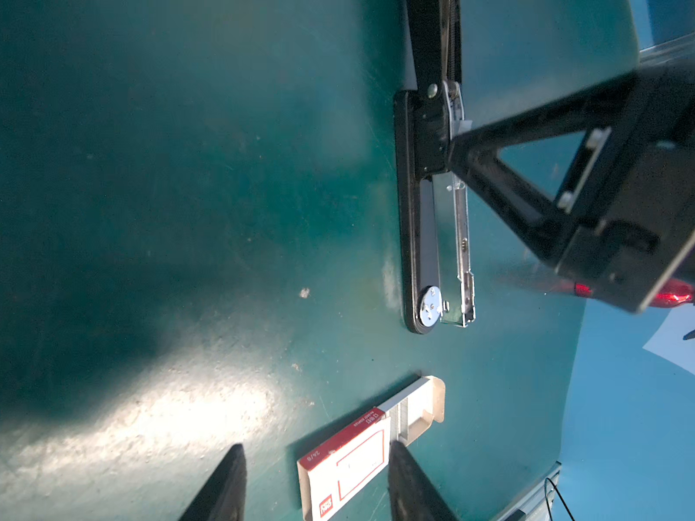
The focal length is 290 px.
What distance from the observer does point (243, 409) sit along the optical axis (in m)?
0.136

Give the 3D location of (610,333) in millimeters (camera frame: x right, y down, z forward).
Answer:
(433, 116, 529)

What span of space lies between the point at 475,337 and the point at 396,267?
0.145 meters

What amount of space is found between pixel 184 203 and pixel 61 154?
3.8 centimetres

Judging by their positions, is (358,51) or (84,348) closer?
(84,348)

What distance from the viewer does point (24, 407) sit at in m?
0.083

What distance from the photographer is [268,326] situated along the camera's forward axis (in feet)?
0.466

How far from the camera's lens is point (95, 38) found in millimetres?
91

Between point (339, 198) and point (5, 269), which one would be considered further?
point (339, 198)

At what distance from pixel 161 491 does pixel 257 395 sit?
5.3cm

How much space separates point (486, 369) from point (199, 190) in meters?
0.323

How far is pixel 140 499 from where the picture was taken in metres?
0.108

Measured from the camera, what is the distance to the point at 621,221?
105 millimetres

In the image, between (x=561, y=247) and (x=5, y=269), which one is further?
(x=561, y=247)

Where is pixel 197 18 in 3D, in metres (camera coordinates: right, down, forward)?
(-0.057, -0.086, 0.111)

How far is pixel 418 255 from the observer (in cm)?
20.2

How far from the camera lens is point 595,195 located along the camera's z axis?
0.111 m

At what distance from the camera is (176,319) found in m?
0.113

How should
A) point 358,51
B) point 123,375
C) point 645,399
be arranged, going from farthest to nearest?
point 645,399
point 358,51
point 123,375

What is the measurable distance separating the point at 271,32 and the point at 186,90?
0.048 metres

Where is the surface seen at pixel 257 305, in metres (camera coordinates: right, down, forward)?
(-0.044, 0.021, 0.137)

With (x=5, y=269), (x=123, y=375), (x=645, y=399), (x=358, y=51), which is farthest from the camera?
(x=645, y=399)

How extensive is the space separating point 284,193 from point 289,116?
0.033 meters
